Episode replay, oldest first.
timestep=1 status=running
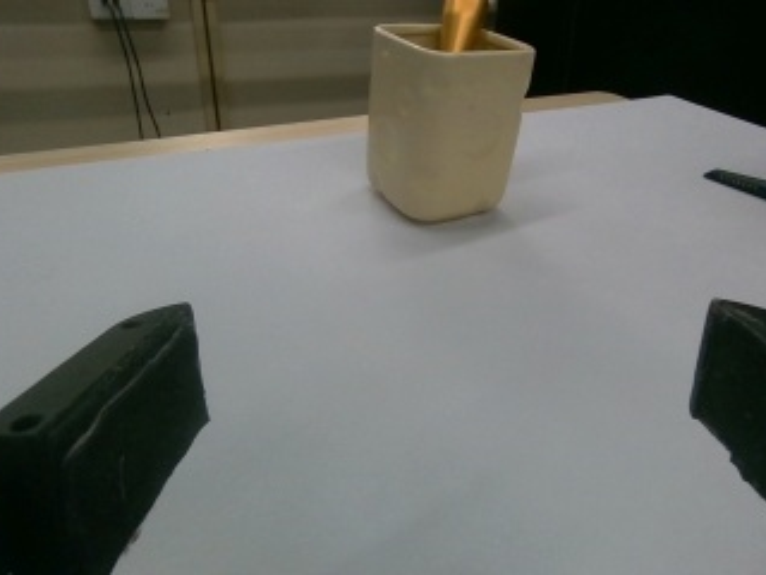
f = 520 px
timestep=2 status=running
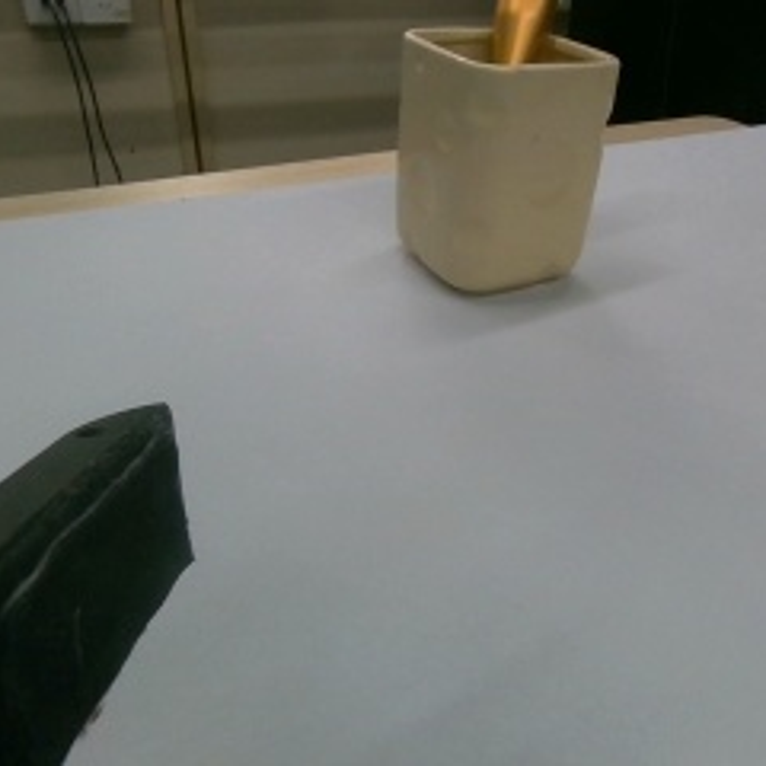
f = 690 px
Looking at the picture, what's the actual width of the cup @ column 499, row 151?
9.5 cm.

